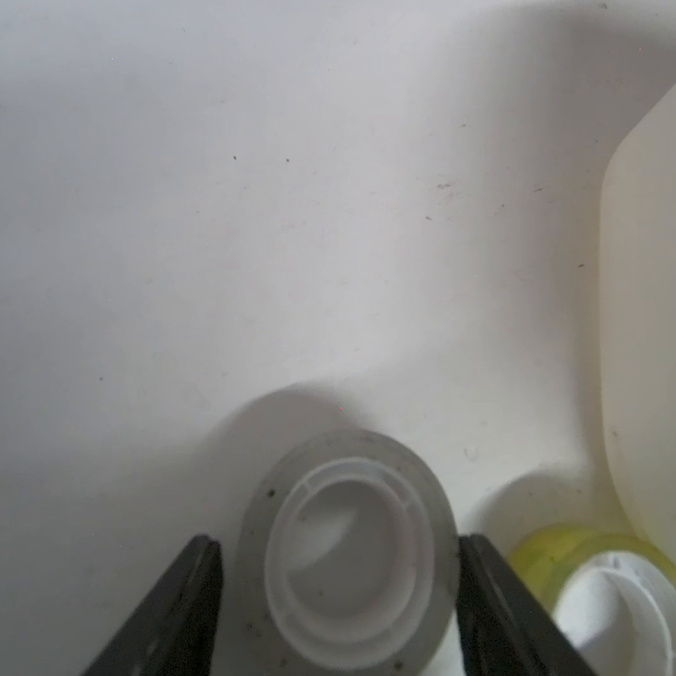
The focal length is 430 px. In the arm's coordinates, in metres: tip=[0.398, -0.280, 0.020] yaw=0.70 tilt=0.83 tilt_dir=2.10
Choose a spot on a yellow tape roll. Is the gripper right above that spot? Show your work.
Yellow tape roll: at (667, 670)
Going straight down, the gripper lands at: (334, 546)
Error right in the picture ≈ 0.072 m
Error up in the picture ≈ -0.023 m
Picture right, in the arm's axes = (cos(yaw), sin(yaw)) = (cos(0.70), sin(0.70)) = (0.765, 0.644)
Picture up, in the arm's axes = (-sin(yaw), cos(yaw)) = (-0.644, 0.765)
Move = error right × picture right + error up × picture up = 0.072 × (0.765, 0.644) + (-0.023) × (-0.644, 0.765) = (0.070, 0.029) m
Target = tip + move = (0.398, -0.280) + (0.070, 0.029) = (0.468, -0.251) m
Distance to move = √(0.070² + 0.029²) = 0.076 m
Lined up (within 0.02 m)? 0.076 ≥ 0.02, so no
